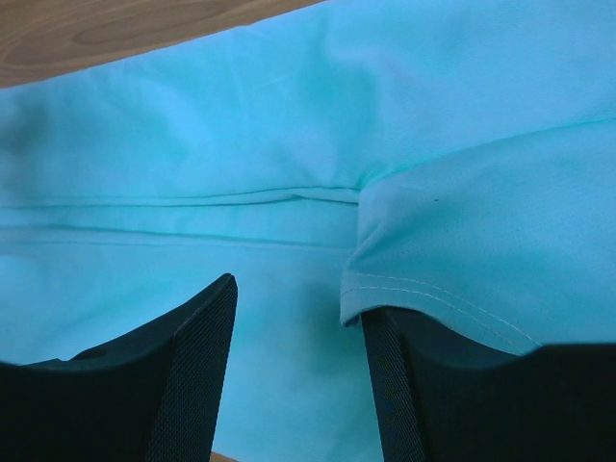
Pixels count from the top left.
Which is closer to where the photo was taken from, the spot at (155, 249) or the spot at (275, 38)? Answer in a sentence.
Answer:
Comparing the spot at (155, 249) with the spot at (275, 38), the nearer to the camera is the spot at (275, 38).
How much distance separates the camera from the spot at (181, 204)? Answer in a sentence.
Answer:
In camera coordinates, the spot at (181, 204) has a depth of 22.3cm.
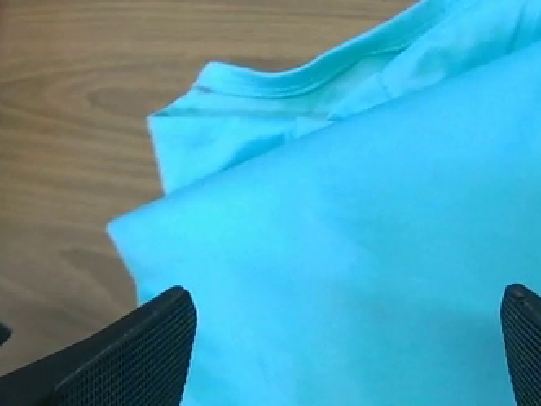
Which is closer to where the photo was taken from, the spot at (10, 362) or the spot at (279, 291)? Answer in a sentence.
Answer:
Comparing the spot at (10, 362) with the spot at (279, 291), the nearer to the camera is the spot at (279, 291).
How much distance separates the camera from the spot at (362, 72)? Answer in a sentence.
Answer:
In camera coordinates, the spot at (362, 72) has a depth of 27.1cm.
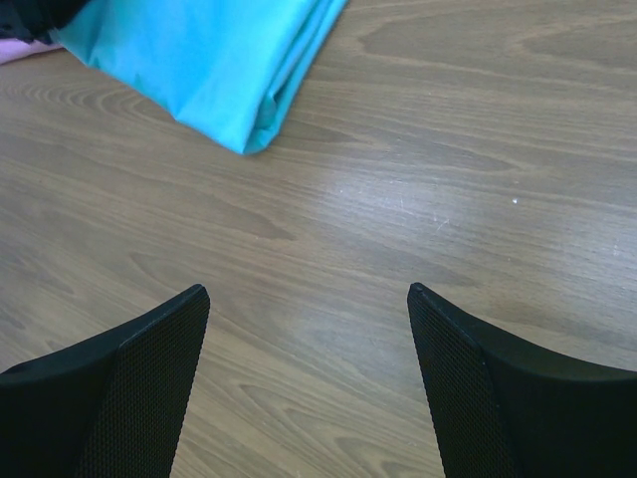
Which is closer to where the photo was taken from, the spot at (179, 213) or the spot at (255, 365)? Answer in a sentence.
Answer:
Comparing the spot at (179, 213) with the spot at (255, 365), the nearer to the camera is the spot at (255, 365).
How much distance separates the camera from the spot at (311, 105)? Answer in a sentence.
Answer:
In camera coordinates, the spot at (311, 105) has a depth of 29.6cm.
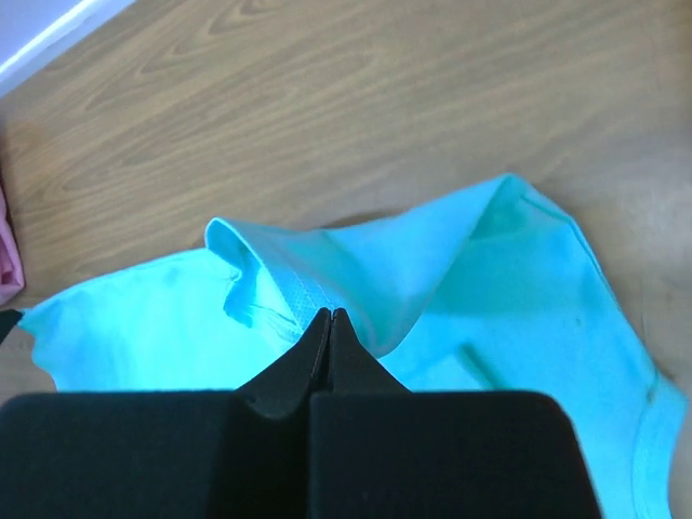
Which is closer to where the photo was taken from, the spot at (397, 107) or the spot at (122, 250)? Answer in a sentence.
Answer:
Comparing the spot at (397, 107) with the spot at (122, 250), the nearer to the camera is the spot at (397, 107).
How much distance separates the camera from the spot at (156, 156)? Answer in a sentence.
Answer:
In camera coordinates, the spot at (156, 156) has a depth of 38.3cm.
